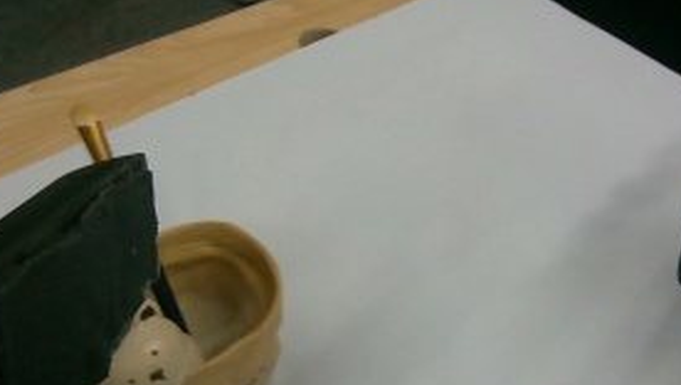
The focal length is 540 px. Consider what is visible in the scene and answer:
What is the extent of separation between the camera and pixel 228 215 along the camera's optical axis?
1.117ft

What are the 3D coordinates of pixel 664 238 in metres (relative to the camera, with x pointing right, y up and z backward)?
(0.234, -0.033, -0.376)

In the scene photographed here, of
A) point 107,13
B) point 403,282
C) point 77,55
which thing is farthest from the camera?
point 107,13

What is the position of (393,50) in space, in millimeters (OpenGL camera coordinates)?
(48, 128, -475)

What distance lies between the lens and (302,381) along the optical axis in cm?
28.3

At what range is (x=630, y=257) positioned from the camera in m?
0.36

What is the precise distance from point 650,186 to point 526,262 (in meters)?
0.14

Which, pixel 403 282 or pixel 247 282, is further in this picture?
pixel 403 282

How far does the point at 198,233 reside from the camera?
0.801 ft

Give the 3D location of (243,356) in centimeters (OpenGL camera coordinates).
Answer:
(-3.8, -6.4, -21.6)

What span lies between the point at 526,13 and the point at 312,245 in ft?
1.24

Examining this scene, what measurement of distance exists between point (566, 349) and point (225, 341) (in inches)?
7.59

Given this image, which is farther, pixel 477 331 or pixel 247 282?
pixel 477 331

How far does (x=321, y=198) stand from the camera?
358mm

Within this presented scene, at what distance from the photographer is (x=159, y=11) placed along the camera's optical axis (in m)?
1.50

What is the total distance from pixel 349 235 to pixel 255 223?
5.9cm

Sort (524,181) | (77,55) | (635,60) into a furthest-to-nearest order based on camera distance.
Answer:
(77,55)
(635,60)
(524,181)

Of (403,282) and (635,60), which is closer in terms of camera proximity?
(403,282)

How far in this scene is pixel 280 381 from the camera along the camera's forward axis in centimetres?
28.1

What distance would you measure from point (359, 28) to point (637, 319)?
329mm

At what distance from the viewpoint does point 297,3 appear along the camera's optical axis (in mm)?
537

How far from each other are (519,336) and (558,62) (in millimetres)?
299

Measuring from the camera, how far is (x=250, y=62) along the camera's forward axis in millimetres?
468
